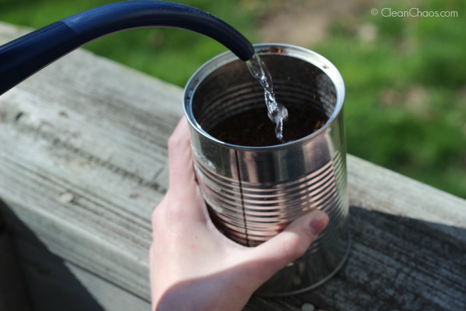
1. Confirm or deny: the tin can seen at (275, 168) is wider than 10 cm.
nope
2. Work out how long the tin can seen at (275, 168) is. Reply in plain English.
Probably 11.7 cm.
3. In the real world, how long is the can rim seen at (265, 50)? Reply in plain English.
I make the can rim seen at (265, 50) about 7.7 cm.
